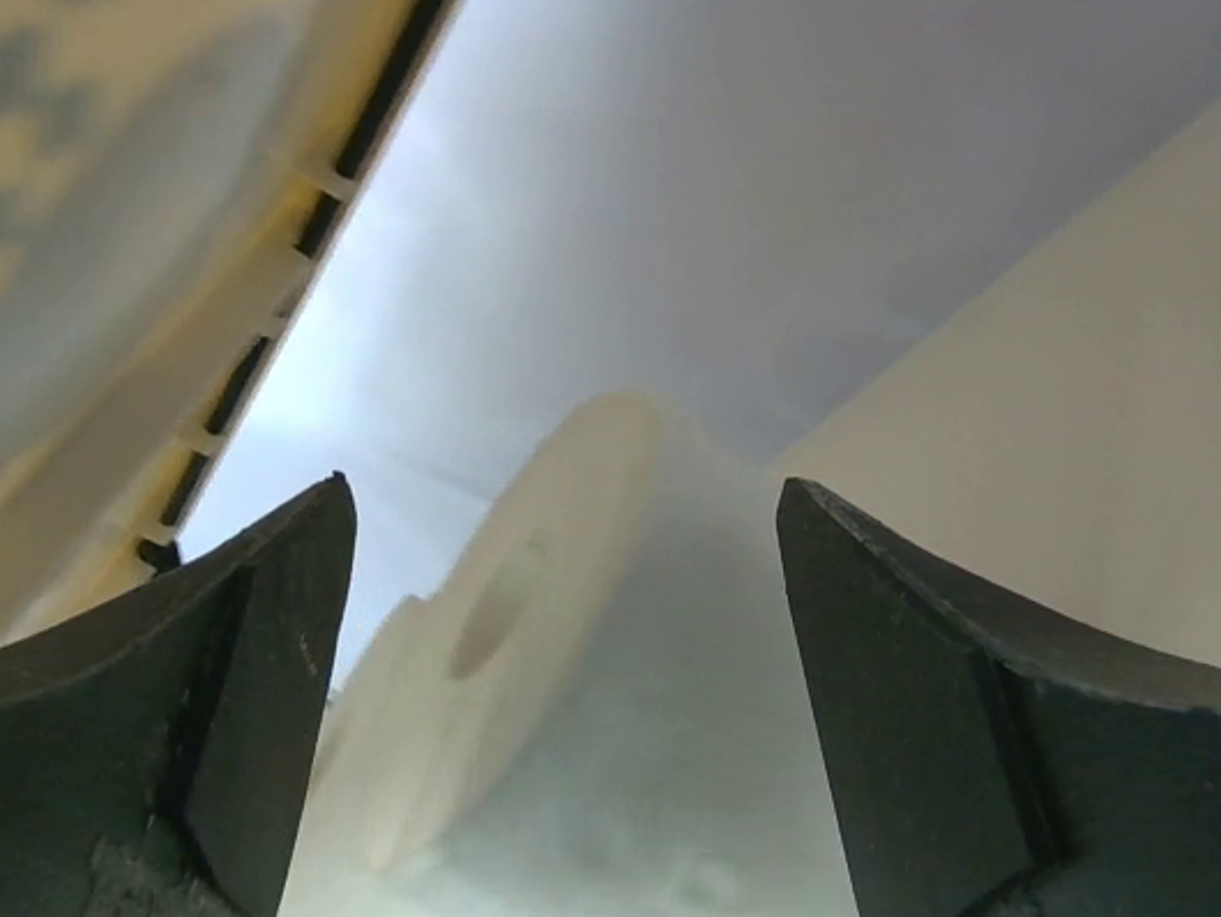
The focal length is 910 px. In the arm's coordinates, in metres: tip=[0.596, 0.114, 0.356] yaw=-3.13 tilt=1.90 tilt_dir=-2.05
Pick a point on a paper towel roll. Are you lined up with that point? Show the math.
Paper towel roll: pixel (579, 724)
Spot straight below the gripper: (631, 544)
Offset right in the picture ~ -0.021 m
Offset up in the picture ~ -0.019 m
Picture right, in the arm's axes = (cos(yaw), sin(yaw)) = (cos(-3.13), sin(-3.13)) = (-1.000, -0.012)
Picture up, in the arm's axes = (-sin(yaw), cos(yaw)) = (0.012, -1.000)
Move = offset right * picture right + offset up * picture up = -0.021 * (-1.000, -0.012) + (-0.019) * (0.012, -1.000) = (0.021, 0.019) m
Goal = tip + move = (0.596, 0.114) + (0.021, 0.019) = (0.617, 0.133) m
Length of the move = sqrt(0.021**2 + 0.019**2) = 0.028 m
Lined up (within 0.02 m)? 0.028 >= 0.02, so no
